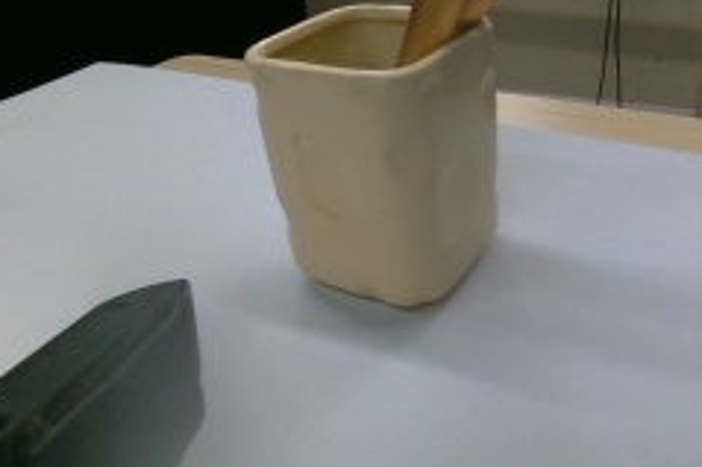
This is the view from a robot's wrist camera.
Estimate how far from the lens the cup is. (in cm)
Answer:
~23.2 cm
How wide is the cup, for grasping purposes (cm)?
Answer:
~9.5 cm
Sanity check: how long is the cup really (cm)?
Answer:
~13.4 cm
